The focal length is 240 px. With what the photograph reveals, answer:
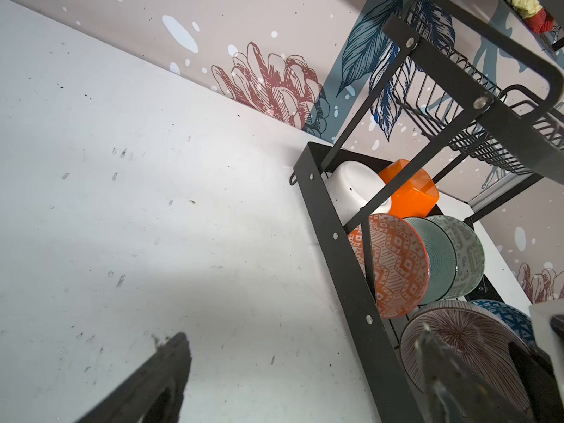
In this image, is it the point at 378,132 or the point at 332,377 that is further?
the point at 378,132

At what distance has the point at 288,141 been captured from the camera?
0.478 m

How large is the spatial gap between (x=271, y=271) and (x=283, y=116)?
14.68 inches

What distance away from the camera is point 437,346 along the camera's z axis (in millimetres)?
78

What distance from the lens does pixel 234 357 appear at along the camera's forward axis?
0.231 meters

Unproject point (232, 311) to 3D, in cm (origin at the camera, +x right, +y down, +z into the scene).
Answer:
(-5.0, 9.6, 25.3)

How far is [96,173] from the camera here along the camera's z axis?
279 mm

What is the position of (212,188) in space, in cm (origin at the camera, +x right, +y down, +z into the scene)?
(-9.3, -3.0, 33.2)

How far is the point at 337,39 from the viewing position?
446 mm

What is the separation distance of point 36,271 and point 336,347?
289 millimetres

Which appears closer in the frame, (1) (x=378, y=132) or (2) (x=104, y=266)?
(2) (x=104, y=266)

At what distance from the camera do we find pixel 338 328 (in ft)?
0.948

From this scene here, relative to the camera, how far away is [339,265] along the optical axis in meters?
0.290

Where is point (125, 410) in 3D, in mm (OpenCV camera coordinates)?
(-40, 49, 67)

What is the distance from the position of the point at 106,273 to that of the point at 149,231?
2.03 inches

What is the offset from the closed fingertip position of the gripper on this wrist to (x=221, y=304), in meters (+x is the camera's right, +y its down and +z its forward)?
(-0.069, 0.040, 0.158)

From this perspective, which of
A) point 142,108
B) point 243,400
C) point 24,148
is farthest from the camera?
point 142,108

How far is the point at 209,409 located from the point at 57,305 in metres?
0.143

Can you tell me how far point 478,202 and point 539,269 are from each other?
9.33 inches

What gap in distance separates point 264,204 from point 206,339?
0.179m

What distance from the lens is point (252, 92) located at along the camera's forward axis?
1.674 feet

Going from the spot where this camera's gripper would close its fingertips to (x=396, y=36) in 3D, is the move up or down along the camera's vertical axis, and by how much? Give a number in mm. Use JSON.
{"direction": "up", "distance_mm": 194}

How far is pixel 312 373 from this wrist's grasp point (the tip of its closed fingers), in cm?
19.0

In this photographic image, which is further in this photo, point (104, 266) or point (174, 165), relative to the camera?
point (174, 165)

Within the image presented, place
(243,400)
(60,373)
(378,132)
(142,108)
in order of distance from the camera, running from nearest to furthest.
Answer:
1. (60,373)
2. (243,400)
3. (142,108)
4. (378,132)

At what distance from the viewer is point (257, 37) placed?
1.460ft

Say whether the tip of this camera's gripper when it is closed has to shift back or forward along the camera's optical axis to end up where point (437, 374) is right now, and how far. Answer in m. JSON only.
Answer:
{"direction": "back", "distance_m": 0.018}
